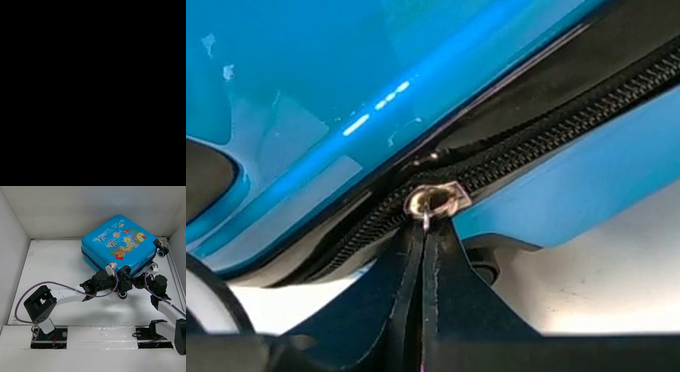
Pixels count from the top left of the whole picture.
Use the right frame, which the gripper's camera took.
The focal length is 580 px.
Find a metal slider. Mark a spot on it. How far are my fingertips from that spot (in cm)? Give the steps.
Where the fingertips would meet: pixel (430, 230), depth ≈ 14.9 cm
Metal slider: pixel (440, 196), depth ≈ 14.3 cm
Forward = object depth - fingertip depth = 14.3 - 14.9 = -0.6 cm
Right of the fingertips ≈ 0.3 cm
Down from the fingertips ≈ -0.9 cm
Total distance = sqrt(forward^2 + right^2 + down^2) = sqrt((-0.6)^2 + 0.3^2 + (-0.9)^2) = 1.1 cm
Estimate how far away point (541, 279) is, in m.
0.253
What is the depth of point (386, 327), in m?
0.079
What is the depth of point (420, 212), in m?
0.142
